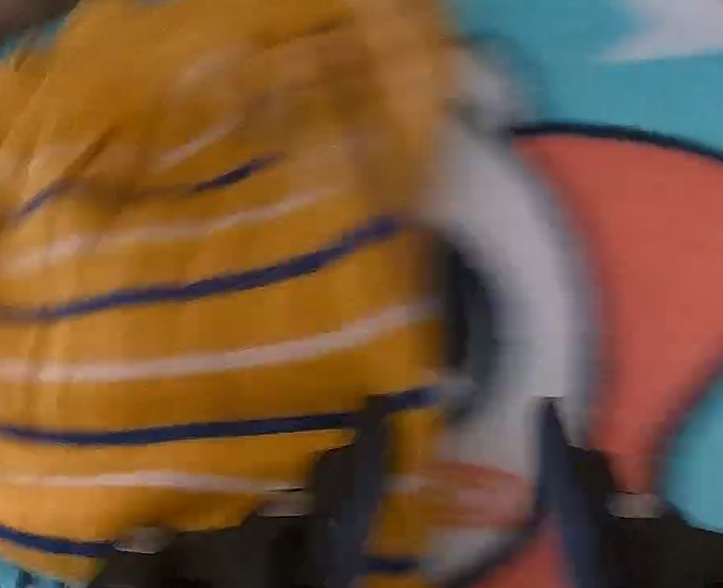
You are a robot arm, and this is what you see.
From the point at x=478, y=485, how far is the point at x=544, y=327? (in inches) No need to be exact. Spell it out.
Answer: two inches
From the point at x=442, y=342, how far is the point at x=687, y=305? (in inches) No need to be exact. Spell it out.
Answer: three inches
Check whether the distance from the camera to the point at x=680, y=319 exceeds 3 inches. Write 1 for yes and 0 for no.
Answer: 1
Range to the point at x=544, y=327? (in inches) No need to be exact. Spell it out.
Answer: six inches
depth from camera for the point at x=687, y=305
(in inches) No need to be exact. Spell it out.
Answer: six inches
What's the z-distance of the point at x=618, y=383 from the camera? (in inches) No need to be exact. Spell it out.
Answer: six inches
